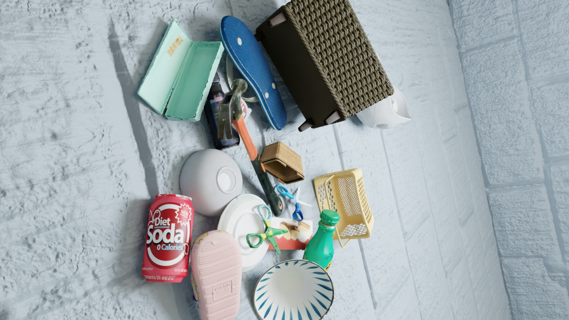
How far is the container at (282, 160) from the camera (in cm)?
98.0
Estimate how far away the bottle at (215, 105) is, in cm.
83.9
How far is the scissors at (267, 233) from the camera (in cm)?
84.5
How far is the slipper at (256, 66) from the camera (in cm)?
93.6
